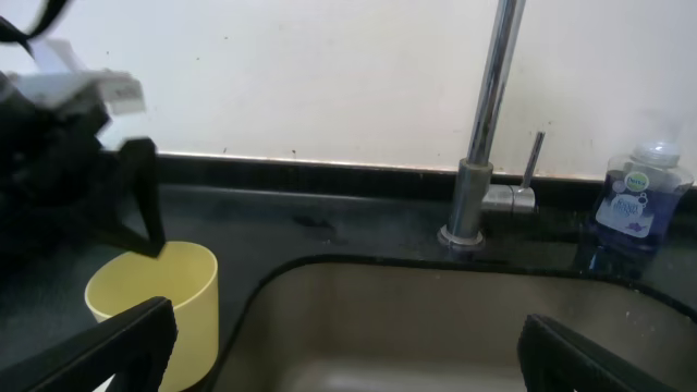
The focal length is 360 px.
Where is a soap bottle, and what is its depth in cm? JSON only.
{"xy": [647, 181], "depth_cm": 41.1}
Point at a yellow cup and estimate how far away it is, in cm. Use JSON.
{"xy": [136, 278], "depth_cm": 25.4}
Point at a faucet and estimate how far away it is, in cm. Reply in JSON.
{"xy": [477, 196], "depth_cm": 39.6}
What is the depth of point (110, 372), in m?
0.069
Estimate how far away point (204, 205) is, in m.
0.481
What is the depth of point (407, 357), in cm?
45.1
